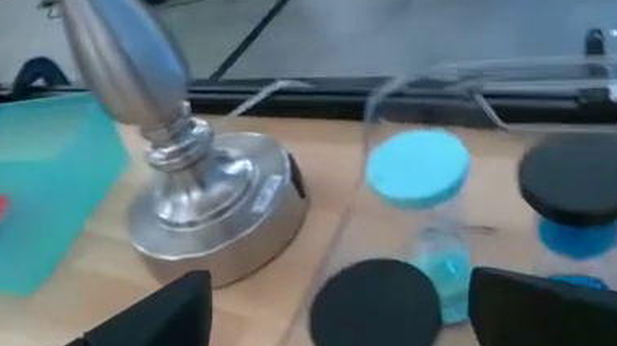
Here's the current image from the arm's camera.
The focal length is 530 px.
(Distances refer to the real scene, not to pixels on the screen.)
Between the spot at pixel (x=461, y=46) and the spot at pixel (x=219, y=44), the distance is 1.264 meters.
Between the spot at pixel (x=374, y=87) and the spot at pixel (x=8, y=181), the distance is 0.387 meters.
Between the spot at pixel (x=53, y=56) and the spot at pixel (x=185, y=134), the distance is 3.287 meters.
